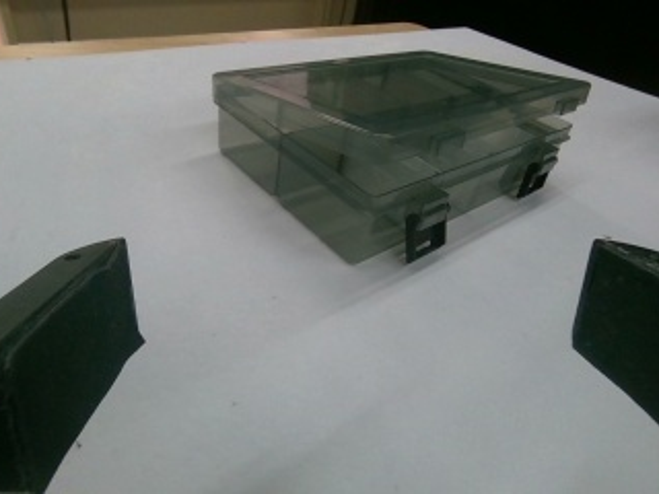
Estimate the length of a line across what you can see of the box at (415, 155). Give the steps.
Physical size: about 20.5 cm
Endpoints: (247, 173), (567, 139)
Size in pixels = sqrt((567 - 247)^2 + (173 - 139)^2) = 322 px
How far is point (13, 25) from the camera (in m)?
1.33
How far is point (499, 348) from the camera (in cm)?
19.4
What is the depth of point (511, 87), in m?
0.31
